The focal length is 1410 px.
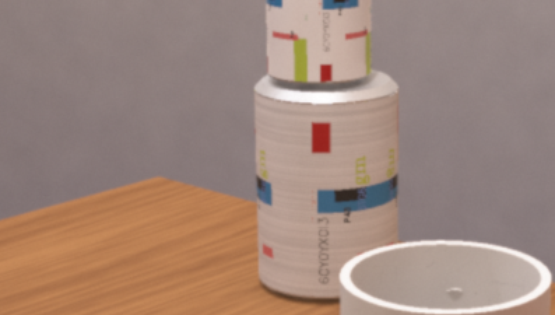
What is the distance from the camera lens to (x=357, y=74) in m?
0.705

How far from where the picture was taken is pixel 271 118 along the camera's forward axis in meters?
0.710

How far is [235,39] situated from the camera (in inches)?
112.92

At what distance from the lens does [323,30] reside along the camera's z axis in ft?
2.269

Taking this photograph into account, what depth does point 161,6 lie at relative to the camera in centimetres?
291.4

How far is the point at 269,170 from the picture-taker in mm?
720

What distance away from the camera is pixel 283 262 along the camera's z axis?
28.55 inches

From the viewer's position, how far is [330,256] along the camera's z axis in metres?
0.715

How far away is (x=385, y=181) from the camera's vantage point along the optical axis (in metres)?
0.719
